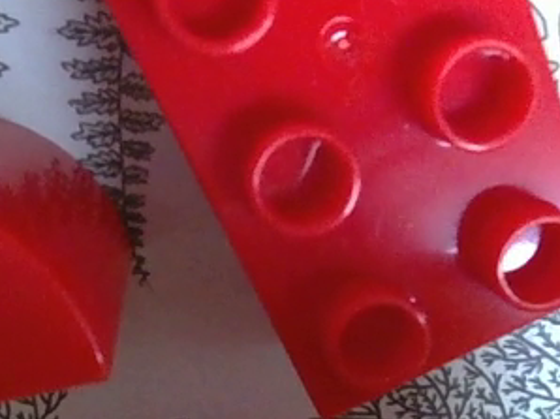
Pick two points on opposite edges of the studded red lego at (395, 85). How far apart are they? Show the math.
True size ~ 3.1 cm
Opposite edges: (201, 183), (531, 18)
Size in pixels = sqrt((531 - 201)**2 + (183 - 18)**2) = 369 px
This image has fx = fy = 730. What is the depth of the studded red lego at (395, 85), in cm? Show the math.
Distance = focal length * true size / size in pixels = 730 * 3.1 / 369 = 6.1 cm
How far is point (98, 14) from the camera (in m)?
0.075
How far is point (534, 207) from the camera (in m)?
0.063
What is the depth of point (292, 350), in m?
0.068
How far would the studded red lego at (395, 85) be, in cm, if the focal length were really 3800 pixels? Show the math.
Distance = focal length * true size / size in pixels = 3800 * 3.1 / 369 = 31.9 cm
